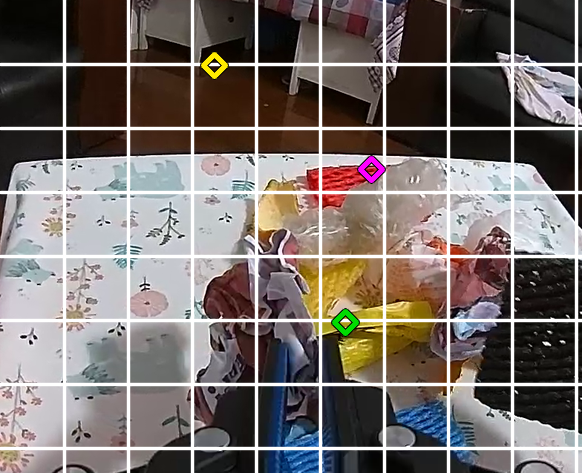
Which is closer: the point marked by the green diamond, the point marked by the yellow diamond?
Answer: The point marked by the green diamond.
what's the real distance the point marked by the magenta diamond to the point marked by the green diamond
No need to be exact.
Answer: approx 0.18m
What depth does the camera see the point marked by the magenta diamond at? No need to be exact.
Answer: Roughly 0.38m from the viewpoint.
